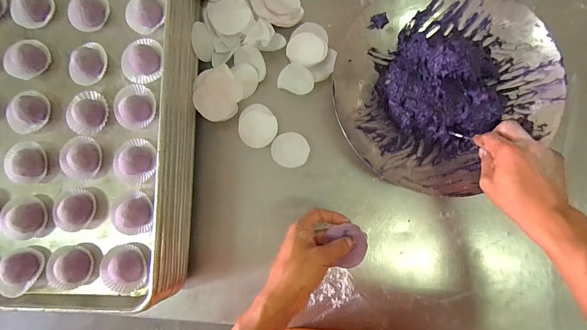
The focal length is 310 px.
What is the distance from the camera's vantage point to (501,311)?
47.0 centimetres

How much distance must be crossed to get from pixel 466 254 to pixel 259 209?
331mm

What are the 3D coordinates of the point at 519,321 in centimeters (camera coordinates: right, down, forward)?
(33.7, 23.3, 46.2)

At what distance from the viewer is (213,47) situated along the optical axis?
1.687ft

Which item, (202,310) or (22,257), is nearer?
(22,257)

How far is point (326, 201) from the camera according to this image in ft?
1.625

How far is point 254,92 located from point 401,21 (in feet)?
0.845

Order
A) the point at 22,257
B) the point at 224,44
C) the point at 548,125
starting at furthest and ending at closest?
1. the point at 224,44
2. the point at 548,125
3. the point at 22,257

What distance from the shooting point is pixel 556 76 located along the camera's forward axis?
43.4cm

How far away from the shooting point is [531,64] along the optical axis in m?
0.453

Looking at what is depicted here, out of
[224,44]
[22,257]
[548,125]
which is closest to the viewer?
[22,257]

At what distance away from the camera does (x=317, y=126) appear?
1.643 ft

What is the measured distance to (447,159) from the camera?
463 mm

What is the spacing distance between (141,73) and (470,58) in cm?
45.6

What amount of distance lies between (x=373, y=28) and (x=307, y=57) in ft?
0.359

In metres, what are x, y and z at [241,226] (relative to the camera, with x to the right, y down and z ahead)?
(-0.084, 0.099, 0.497)

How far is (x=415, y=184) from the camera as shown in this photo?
43.1cm

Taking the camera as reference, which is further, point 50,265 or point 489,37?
point 489,37

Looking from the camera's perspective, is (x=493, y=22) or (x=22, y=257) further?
(x=493, y=22)

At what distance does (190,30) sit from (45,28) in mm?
208

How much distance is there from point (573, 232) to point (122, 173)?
519 millimetres

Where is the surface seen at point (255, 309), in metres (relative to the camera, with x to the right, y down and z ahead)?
(-0.040, 0.153, 0.327)

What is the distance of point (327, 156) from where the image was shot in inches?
19.65
